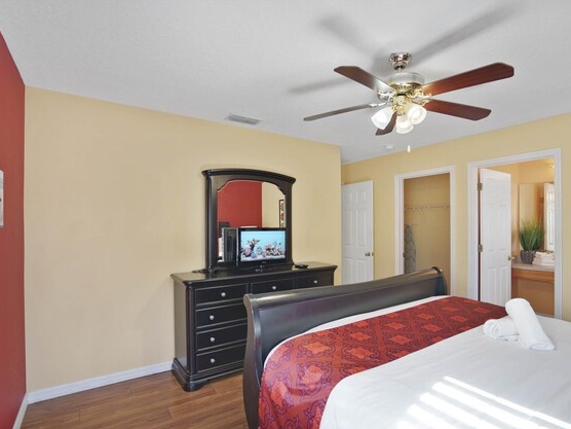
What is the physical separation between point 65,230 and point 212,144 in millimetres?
1540

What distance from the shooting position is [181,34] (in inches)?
73.3

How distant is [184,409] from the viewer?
2.42 meters

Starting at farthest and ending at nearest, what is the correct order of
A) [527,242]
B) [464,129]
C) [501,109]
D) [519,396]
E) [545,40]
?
[527,242] → [464,129] → [501,109] → [545,40] → [519,396]

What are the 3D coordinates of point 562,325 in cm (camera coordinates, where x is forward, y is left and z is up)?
(200, -173, -69)

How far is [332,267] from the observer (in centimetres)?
362

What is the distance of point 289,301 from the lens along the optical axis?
198cm

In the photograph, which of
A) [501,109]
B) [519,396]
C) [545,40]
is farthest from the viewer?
[501,109]

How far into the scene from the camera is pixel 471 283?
3.85 metres

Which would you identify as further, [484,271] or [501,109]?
[484,271]

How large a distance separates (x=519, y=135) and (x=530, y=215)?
2085 millimetres

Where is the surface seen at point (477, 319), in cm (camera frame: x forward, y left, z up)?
(212, -127, -69)

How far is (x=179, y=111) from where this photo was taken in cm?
312

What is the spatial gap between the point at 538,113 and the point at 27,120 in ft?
14.8

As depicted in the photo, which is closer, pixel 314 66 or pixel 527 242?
pixel 314 66

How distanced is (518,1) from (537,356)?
1.74m

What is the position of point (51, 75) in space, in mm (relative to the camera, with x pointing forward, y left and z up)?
(2375, 1705, 1013)

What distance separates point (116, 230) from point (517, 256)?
17.5 feet

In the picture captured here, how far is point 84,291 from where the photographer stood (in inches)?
108

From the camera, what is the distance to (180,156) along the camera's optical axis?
10.6 feet

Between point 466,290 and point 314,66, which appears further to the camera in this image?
point 466,290

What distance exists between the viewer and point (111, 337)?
283 centimetres

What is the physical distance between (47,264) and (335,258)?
313cm
